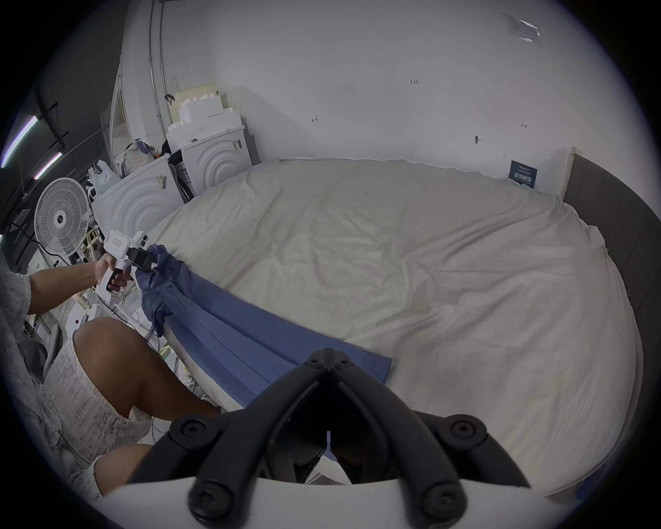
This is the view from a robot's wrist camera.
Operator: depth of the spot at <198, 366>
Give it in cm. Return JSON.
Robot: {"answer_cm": 24.7}
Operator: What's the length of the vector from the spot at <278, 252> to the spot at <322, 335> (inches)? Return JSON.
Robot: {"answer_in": 8.7}
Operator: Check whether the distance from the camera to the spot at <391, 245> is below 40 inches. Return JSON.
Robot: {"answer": true}
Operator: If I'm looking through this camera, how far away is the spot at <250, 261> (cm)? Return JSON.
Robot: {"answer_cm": 39.7}
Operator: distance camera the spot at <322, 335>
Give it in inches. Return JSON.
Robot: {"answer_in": 9.9}
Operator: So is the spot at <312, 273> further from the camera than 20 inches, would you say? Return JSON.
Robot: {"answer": false}
